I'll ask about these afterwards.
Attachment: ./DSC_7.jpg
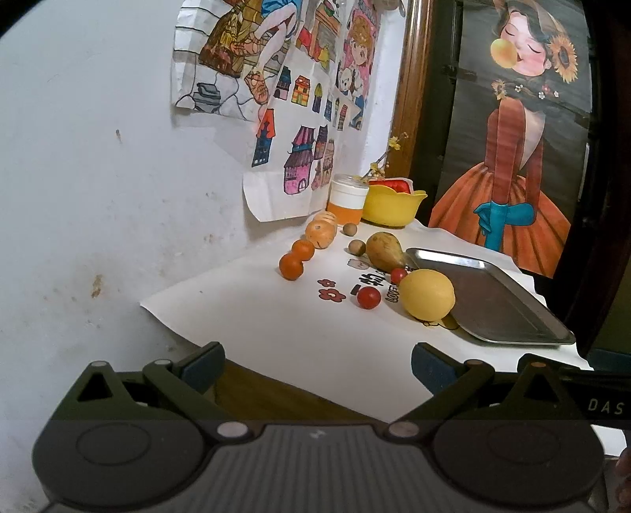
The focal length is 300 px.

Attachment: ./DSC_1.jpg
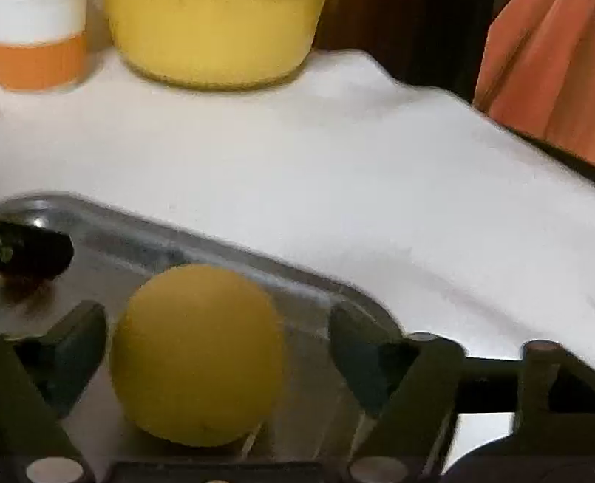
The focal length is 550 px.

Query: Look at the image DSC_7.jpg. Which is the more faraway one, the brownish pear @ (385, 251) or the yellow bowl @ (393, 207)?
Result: The yellow bowl lies farther out.
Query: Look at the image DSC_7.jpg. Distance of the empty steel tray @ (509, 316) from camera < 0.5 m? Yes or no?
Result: Yes
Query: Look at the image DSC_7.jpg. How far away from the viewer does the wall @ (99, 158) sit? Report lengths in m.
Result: The depth is 0.16 m.
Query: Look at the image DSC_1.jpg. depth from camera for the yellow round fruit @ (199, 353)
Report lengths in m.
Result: I'd say 0.16 m.
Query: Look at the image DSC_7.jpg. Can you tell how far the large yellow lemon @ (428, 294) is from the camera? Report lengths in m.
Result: I'd say 0.29 m.
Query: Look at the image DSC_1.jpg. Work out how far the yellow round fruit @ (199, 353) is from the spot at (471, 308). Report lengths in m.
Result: Around 0.15 m, point to point.
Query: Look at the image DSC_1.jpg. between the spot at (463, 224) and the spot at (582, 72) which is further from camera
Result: The spot at (582, 72) is deeper.
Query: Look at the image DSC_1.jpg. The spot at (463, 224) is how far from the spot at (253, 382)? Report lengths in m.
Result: Just about 0.20 m.
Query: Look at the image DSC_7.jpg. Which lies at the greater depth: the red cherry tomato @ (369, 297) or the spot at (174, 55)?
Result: Farther: the red cherry tomato @ (369, 297)
